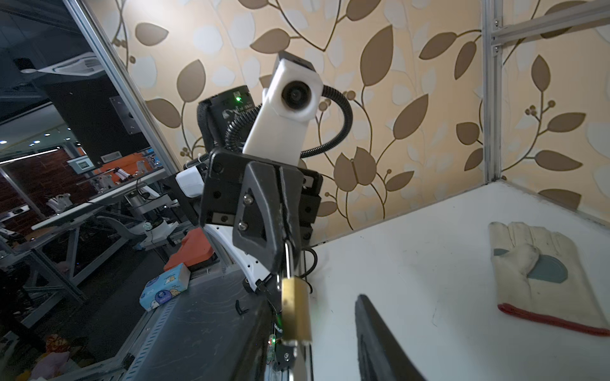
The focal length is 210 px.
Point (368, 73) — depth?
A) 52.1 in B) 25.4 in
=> B)
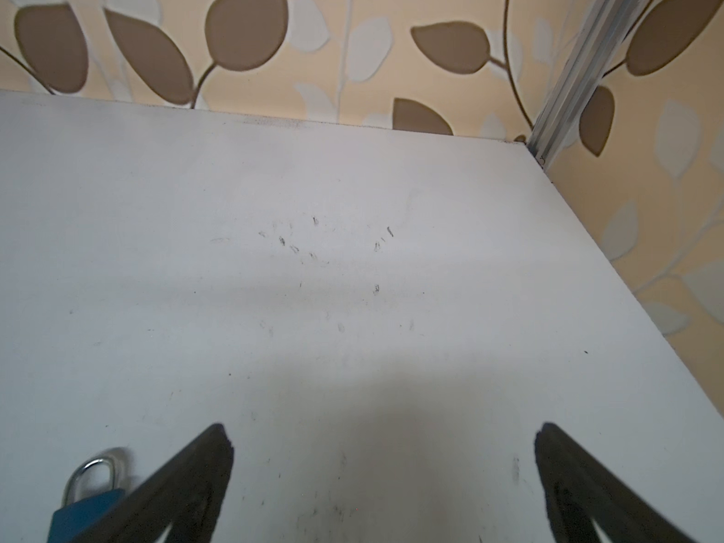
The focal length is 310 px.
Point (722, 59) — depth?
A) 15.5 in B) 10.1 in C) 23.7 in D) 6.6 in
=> B)
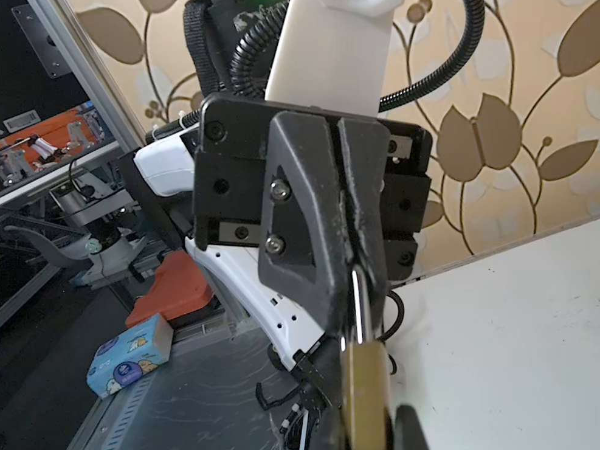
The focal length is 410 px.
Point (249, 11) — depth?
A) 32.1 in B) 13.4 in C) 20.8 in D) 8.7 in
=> D)
